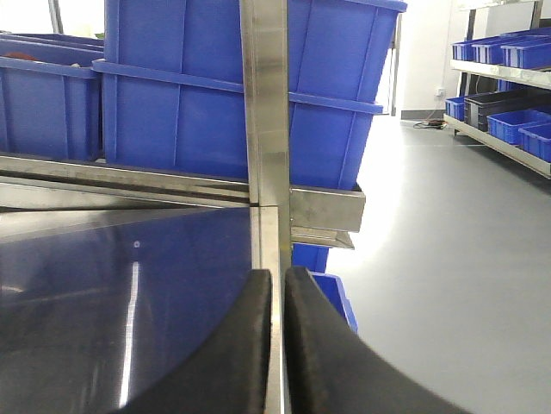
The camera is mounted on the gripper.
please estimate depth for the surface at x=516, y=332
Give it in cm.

157 cm or so.

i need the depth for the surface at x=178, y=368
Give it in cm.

About 7 cm.

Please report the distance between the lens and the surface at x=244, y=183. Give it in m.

0.70 m.

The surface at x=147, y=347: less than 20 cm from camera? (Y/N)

N

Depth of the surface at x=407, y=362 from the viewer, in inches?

It's about 57 in away.

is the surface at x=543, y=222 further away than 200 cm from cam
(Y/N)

Y

